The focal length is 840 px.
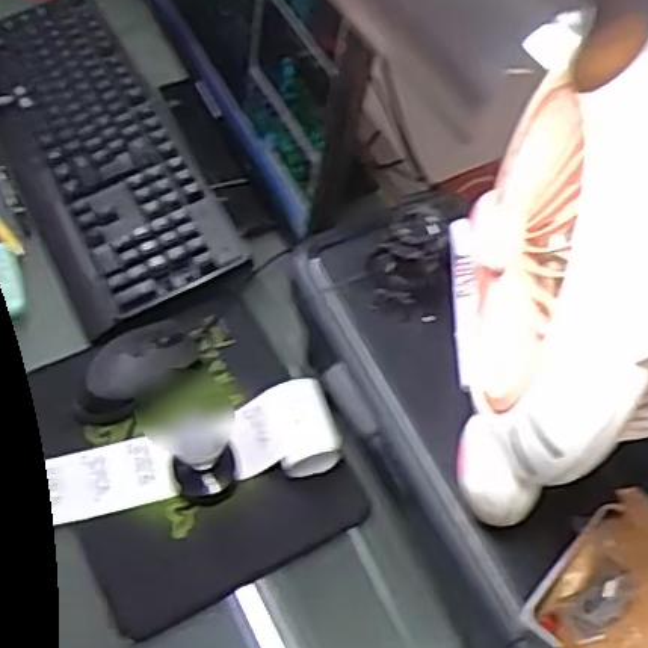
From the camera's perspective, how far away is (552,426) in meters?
0.40

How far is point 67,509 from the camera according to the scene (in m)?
0.65

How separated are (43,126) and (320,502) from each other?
0.47m

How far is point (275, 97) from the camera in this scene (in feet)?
2.21

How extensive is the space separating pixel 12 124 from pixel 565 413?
670 millimetres

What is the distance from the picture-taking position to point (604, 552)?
49.8 centimetres

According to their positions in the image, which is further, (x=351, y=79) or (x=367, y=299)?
(x=351, y=79)

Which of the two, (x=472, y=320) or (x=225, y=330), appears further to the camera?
(x=225, y=330)

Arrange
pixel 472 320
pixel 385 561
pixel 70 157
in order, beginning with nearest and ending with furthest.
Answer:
pixel 472 320, pixel 385 561, pixel 70 157

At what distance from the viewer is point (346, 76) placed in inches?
28.94

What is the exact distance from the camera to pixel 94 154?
816 millimetres

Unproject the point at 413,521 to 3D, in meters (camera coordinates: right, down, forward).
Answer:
(0.067, 0.149, 0.635)

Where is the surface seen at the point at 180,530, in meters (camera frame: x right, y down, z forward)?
(-0.110, 0.159, 0.649)

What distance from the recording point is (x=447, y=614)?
60.2 cm

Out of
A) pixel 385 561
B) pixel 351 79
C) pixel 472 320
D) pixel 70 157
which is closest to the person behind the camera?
pixel 472 320

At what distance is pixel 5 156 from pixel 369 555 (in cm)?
52.6

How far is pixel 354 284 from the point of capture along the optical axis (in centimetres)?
64.0

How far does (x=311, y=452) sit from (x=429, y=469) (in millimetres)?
129

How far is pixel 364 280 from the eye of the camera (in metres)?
0.64

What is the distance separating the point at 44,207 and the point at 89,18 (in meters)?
0.25

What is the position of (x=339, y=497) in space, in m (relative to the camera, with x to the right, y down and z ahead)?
(0.012, 0.137, 0.665)

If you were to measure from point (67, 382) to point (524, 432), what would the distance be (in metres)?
0.43

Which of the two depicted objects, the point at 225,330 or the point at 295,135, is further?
the point at 225,330
